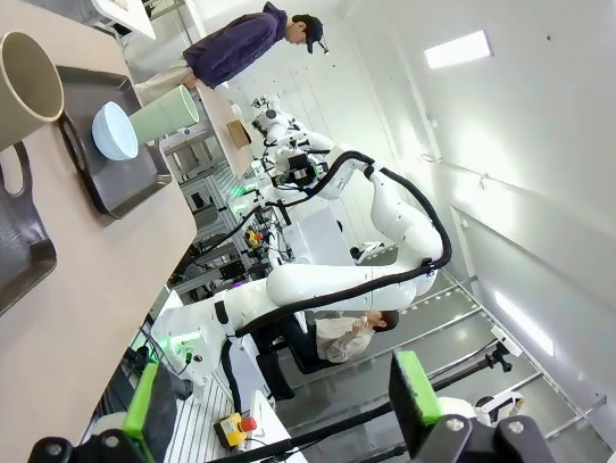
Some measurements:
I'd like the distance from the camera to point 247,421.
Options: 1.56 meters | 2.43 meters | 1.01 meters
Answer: 1.01 meters
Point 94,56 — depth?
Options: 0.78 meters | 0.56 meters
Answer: 0.78 meters
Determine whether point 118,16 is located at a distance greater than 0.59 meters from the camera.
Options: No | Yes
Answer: Yes
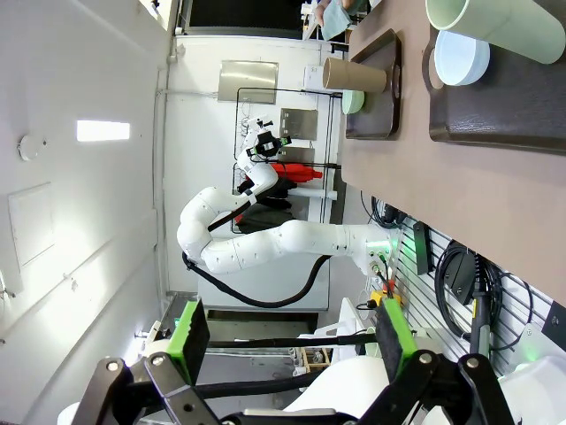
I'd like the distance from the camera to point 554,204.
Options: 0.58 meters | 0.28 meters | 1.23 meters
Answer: 0.28 meters
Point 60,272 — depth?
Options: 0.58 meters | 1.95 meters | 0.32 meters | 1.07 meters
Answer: 1.95 meters
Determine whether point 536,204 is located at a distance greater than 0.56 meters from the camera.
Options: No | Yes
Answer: No
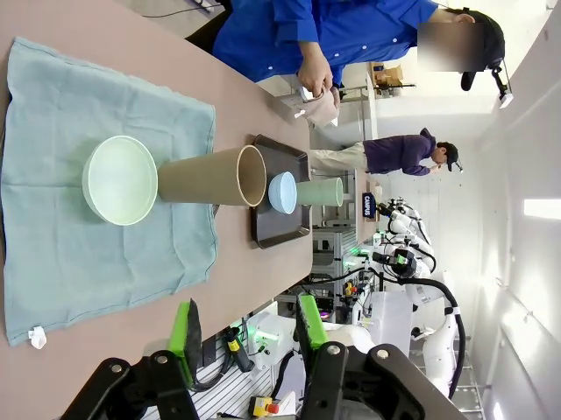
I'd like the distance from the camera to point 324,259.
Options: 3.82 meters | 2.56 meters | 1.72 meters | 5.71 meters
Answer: 2.56 meters
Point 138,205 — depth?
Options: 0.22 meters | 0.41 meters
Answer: 0.41 meters
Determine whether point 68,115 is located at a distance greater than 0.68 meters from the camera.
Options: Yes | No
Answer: No
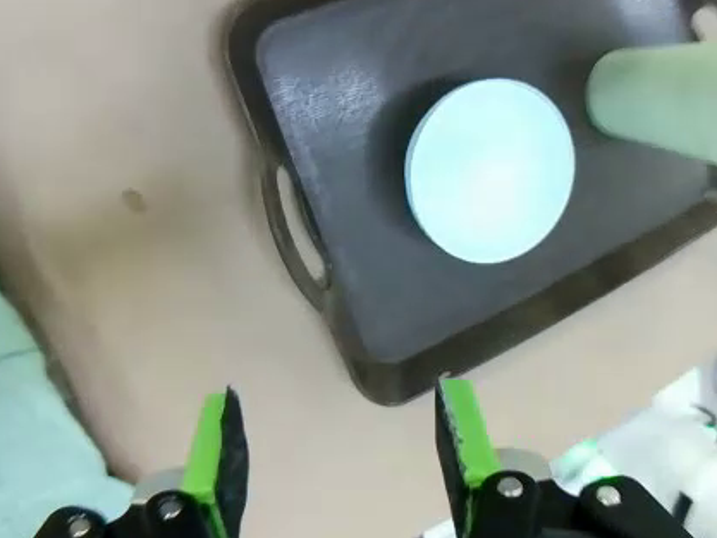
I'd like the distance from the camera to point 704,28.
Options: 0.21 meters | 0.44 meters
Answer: 0.44 meters
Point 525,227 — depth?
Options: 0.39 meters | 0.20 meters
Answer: 0.39 meters
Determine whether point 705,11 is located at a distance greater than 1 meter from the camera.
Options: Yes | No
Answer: No
